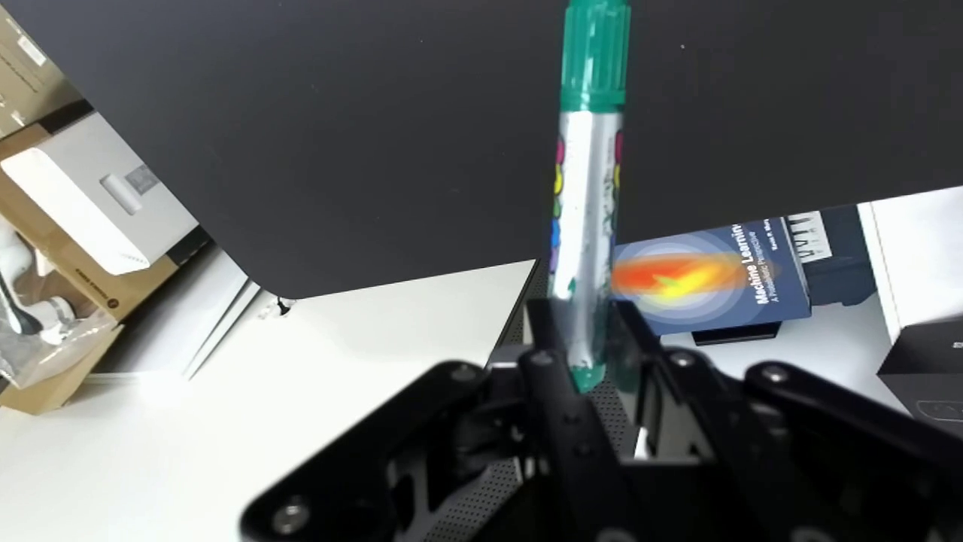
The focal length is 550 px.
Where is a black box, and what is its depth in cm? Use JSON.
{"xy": [921, 371], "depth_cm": 54.9}
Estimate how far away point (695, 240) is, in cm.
66.4
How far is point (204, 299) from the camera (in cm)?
175.3
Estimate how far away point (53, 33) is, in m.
0.506
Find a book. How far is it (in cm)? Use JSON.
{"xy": [713, 279], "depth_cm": 69.7}
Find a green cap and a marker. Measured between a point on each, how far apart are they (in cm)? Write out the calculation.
Green cap: at (596, 83), depth ≈ 15.1 cm
Marker: at (576, 268), depth ≈ 16.1 cm
Difference across the image ≈ 5.0 cm
Depth difference = 16.1 − 15.1 = 1.0 cm
Total distance = √(difference across the image² + depth difference²) = √(5.0² + 1.0²) = 5.1 cm
